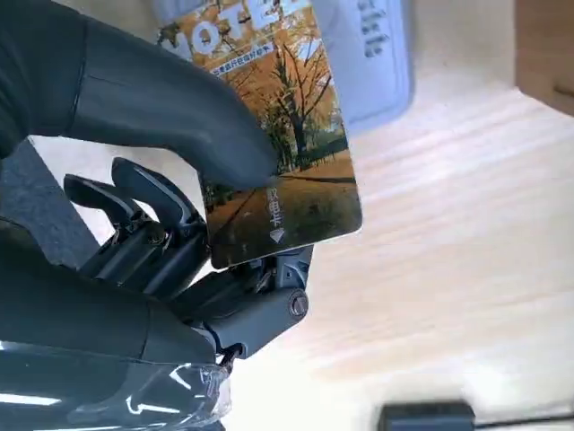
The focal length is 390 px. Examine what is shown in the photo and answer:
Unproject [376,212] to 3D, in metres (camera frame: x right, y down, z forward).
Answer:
(0.052, -0.002, 0.228)

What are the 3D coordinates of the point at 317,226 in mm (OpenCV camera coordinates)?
(9, 4, 122)

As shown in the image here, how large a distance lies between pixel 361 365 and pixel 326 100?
0.780 ft

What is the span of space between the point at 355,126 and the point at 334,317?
0.146m

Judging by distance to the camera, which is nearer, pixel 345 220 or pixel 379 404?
pixel 345 220

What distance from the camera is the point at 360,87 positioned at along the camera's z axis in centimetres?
16.6

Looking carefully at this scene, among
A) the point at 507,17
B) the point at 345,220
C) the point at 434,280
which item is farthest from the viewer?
the point at 434,280

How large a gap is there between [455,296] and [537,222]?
69 millimetres

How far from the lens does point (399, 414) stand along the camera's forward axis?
12.11 inches

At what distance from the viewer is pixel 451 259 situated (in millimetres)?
250

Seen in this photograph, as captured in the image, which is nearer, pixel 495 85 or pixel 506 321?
pixel 495 85

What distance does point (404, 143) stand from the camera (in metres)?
0.210

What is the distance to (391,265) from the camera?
249mm

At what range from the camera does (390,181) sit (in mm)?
220

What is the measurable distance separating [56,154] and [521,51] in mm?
244

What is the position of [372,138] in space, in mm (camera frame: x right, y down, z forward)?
(45, -40, 207)

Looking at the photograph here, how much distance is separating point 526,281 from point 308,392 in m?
0.180

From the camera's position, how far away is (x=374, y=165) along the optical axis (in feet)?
0.702

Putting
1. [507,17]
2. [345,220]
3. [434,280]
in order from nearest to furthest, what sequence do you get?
[345,220]
[507,17]
[434,280]

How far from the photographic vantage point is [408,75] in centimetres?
16.5

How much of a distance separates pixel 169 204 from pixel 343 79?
8.8cm

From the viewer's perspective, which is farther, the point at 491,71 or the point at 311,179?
the point at 491,71

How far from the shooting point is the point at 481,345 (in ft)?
0.961
